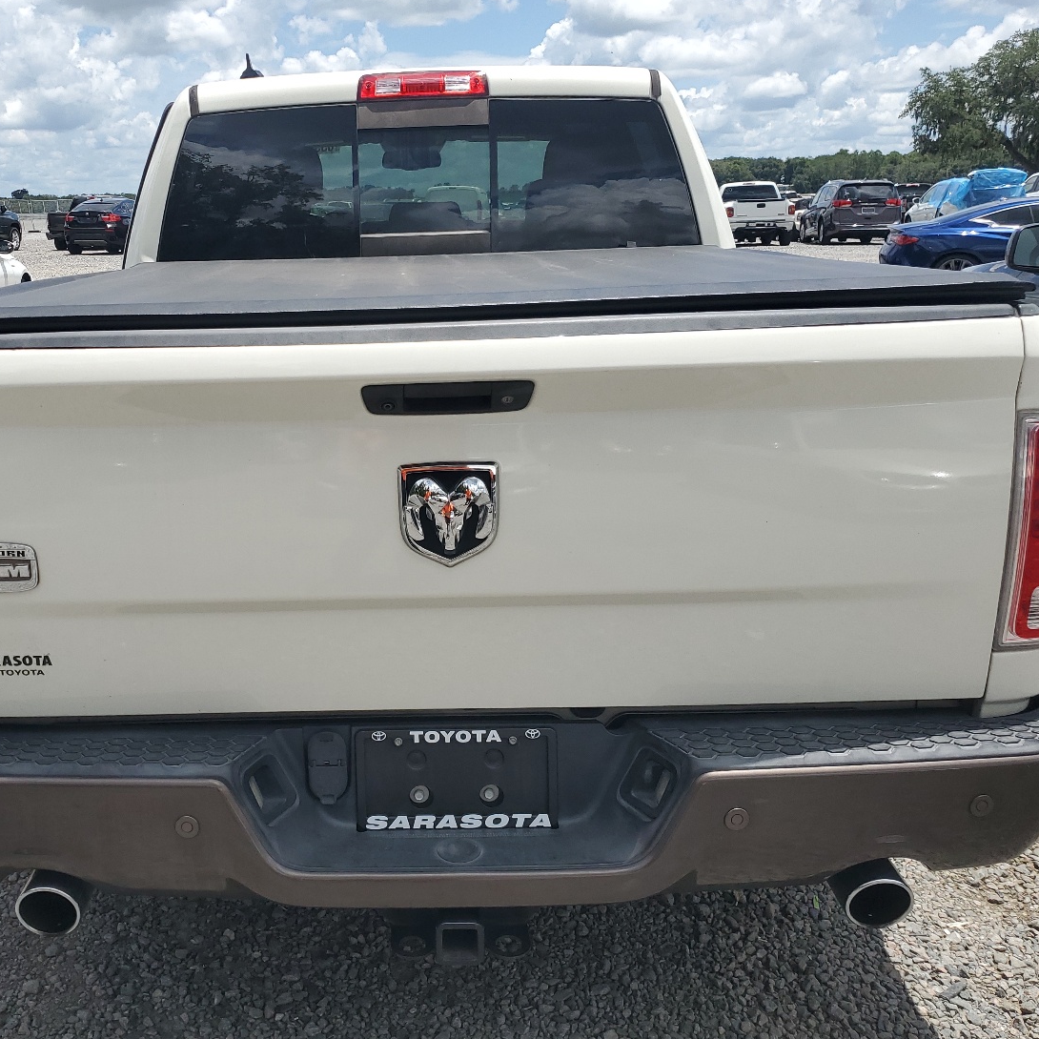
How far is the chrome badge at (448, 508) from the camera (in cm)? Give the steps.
Edge pixels: (447, 464), (447, 566)
Real size ≈ 15.4 cm
Size in the image = 566 − 464 = 102 px
Focal length ≈ 1150 px
Depth = focal length × real size ÷ size in the image = 1150 × 15.4 ÷ 102 = 173.6 cm
